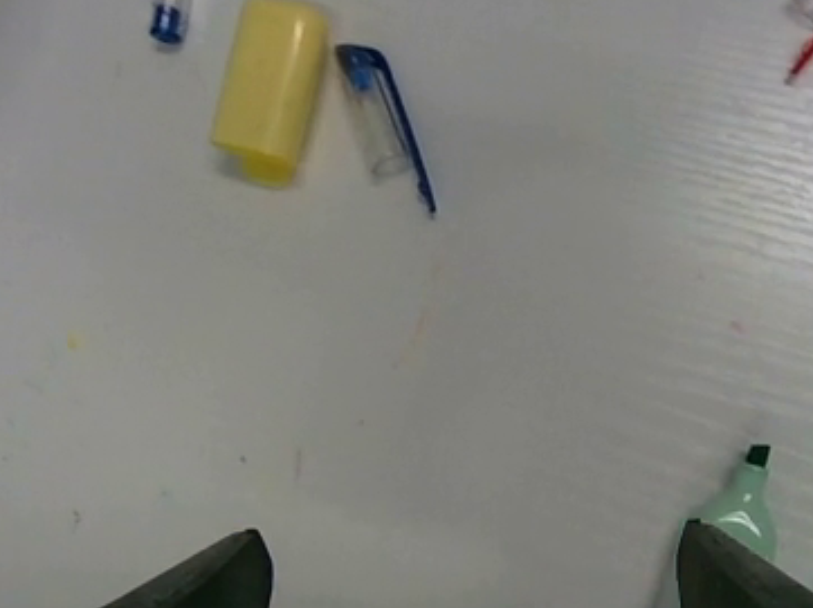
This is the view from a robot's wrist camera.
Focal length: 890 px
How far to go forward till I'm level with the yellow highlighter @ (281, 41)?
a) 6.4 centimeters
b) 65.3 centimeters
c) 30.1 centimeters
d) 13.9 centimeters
d)
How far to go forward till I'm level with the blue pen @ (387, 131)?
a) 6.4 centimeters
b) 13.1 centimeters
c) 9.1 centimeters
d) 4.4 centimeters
b)
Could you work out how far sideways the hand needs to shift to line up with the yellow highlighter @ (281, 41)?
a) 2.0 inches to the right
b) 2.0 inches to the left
b)
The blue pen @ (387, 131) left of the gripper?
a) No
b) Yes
b)
